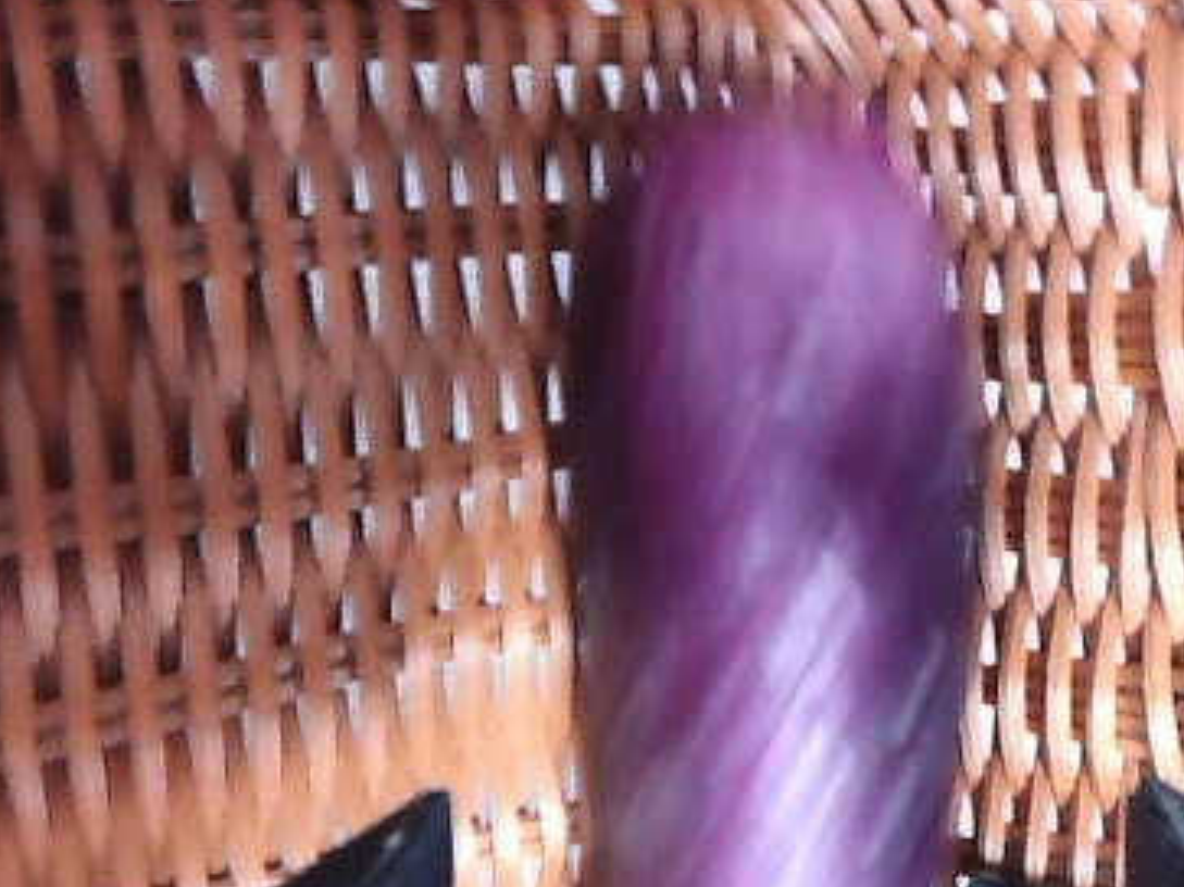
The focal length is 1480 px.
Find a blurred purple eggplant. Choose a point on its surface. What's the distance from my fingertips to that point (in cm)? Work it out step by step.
Where the fingertips would meet: at (793, 833), depth ≈ 13.3 cm
Blurred purple eggplant: at (771, 725), depth ≈ 16.2 cm
Forward = object depth - fingertip depth = 16.2 - 13.3 = 2.9 cm
Right of the fingertips ≈ -0.2 cm
Down from the fingertips ≈ -0.6 cm
Distance = √(forward² + right² + down²) = √(2.9² + (-0.2)² + (-0.6)²) = 3.0 cm
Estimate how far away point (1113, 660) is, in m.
0.18
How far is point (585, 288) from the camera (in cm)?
17.9
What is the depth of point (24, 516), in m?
0.16
